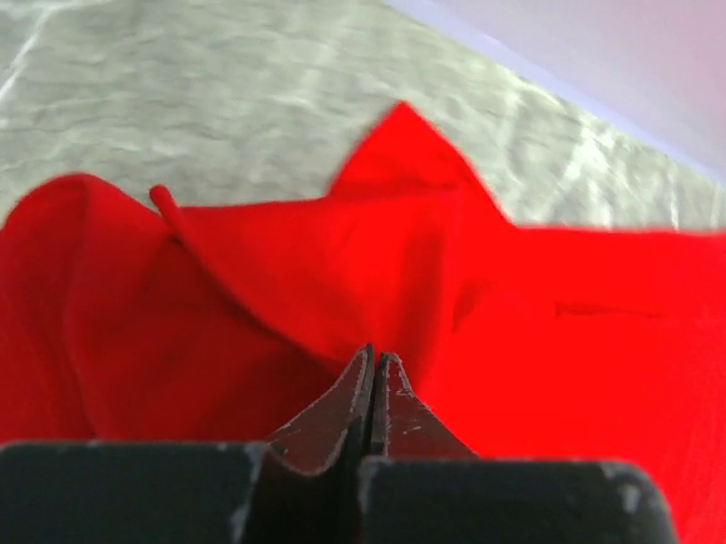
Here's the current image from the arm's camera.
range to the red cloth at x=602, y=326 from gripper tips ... 23.1 centimetres
